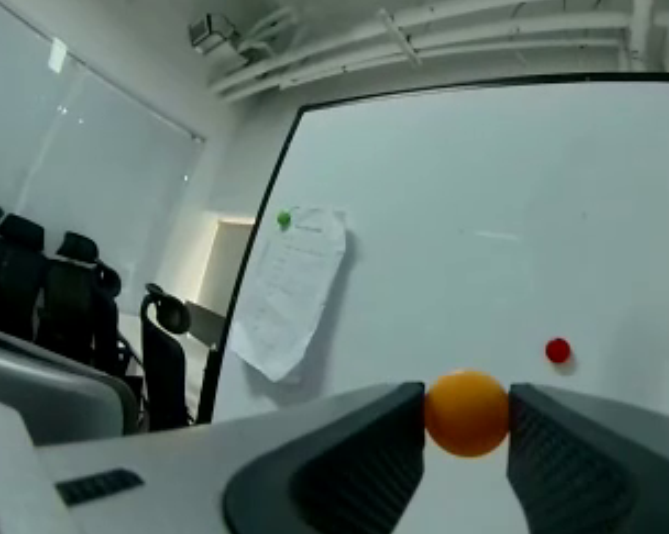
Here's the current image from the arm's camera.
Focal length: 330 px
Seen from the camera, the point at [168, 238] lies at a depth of 304 cm.
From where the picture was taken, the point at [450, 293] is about 43 cm away.
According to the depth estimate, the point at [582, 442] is 6 cm from the camera.
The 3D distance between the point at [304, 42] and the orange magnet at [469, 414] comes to 273 cm.
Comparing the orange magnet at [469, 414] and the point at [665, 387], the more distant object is the point at [665, 387].
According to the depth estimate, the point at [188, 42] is 276 cm from the camera.
